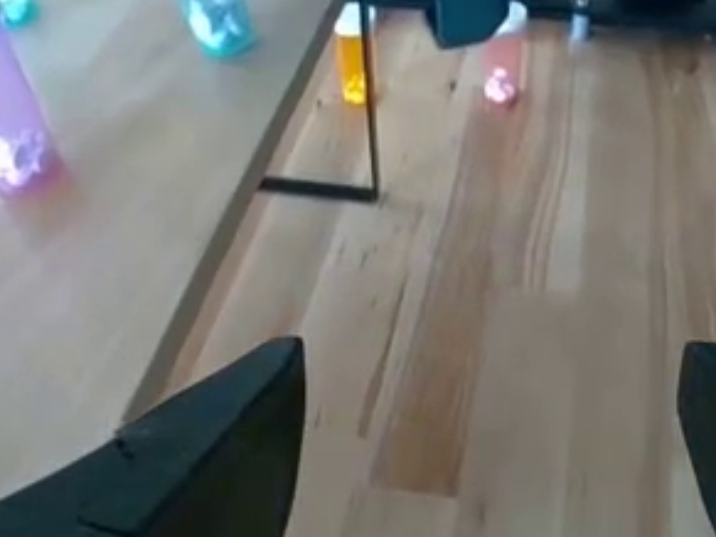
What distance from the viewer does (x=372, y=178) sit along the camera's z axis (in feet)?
1.466

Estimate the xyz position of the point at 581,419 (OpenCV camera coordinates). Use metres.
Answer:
(0.100, 0.067, 0.348)

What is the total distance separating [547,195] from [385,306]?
4.63 inches

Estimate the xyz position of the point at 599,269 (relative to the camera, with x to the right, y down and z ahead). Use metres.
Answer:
(0.126, 0.001, 0.404)

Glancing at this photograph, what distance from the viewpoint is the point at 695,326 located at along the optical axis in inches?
14.74

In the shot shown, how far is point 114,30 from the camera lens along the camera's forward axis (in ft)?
1.047

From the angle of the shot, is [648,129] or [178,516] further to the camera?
[648,129]

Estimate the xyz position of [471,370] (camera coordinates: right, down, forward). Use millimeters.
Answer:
(54, 47, 371)

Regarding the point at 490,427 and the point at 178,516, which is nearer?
the point at 178,516

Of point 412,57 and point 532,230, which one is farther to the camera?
point 412,57

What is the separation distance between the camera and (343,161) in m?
0.478

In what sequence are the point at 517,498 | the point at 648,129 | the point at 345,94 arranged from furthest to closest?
the point at 345,94 > the point at 648,129 > the point at 517,498

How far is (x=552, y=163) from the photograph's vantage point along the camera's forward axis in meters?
0.459

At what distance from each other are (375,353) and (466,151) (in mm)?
154

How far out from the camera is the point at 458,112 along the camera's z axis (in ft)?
1.636

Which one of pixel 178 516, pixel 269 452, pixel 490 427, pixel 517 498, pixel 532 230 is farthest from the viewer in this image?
pixel 532 230

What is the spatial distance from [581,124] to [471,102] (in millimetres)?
72

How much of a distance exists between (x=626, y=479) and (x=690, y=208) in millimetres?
172

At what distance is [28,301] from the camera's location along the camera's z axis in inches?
9.02

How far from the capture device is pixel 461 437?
349 mm

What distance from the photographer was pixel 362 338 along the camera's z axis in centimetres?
39.1

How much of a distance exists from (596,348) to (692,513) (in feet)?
0.285

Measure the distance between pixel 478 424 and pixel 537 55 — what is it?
28.9 cm
